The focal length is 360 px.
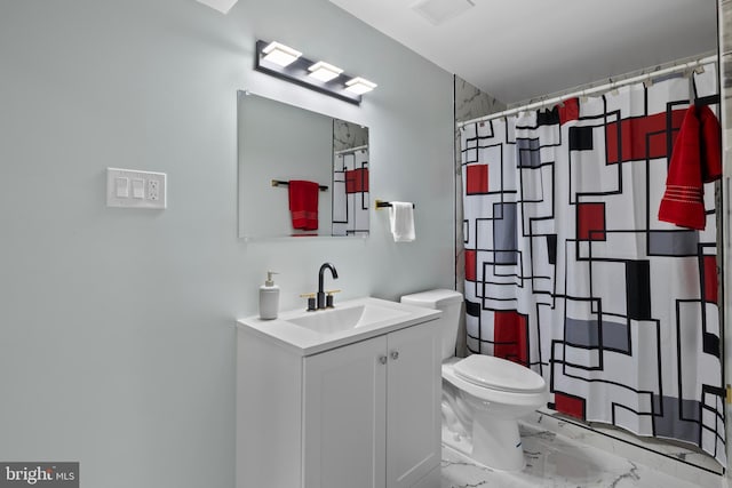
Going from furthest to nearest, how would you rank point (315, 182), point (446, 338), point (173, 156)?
point (446, 338), point (315, 182), point (173, 156)

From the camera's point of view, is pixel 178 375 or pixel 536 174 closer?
pixel 178 375

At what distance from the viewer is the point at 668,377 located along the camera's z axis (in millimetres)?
1897

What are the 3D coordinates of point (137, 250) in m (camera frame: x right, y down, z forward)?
(-0.78, 0.02, 1.24)

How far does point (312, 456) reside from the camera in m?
1.18

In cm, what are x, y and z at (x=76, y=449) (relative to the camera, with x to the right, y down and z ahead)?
(-91, 65, 114)

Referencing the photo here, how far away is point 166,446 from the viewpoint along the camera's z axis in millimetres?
1301

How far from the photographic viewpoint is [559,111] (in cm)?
225

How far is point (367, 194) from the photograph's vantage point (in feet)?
6.58

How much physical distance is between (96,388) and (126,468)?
304 millimetres

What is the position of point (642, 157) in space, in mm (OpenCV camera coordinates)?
(1500, -472, 1955)

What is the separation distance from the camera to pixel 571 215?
219 centimetres

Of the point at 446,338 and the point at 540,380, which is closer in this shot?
the point at 540,380

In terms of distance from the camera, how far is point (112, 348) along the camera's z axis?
3.92 feet

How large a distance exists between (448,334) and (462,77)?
6.03 ft

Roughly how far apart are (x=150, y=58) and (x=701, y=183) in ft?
7.51

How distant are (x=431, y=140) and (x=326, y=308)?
1386 millimetres

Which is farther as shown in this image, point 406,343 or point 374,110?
point 374,110

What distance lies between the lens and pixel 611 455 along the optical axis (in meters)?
2.06

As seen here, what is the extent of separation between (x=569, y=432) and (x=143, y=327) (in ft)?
7.97

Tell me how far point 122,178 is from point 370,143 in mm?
1209

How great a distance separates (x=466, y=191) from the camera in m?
2.64

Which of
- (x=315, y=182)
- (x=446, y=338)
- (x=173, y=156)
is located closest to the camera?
(x=173, y=156)
